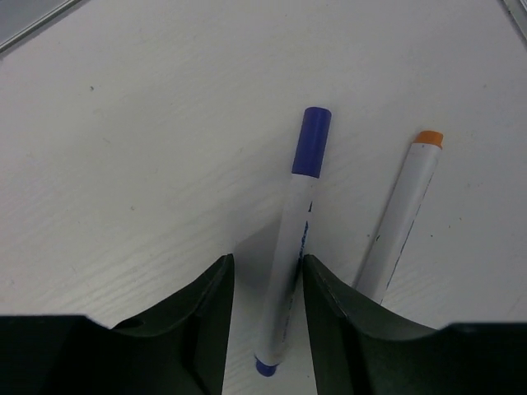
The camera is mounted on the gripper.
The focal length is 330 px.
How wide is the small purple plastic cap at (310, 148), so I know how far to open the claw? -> 1.2cm.
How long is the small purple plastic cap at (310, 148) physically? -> 3.0cm.
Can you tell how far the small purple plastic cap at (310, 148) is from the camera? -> 14.1cm.
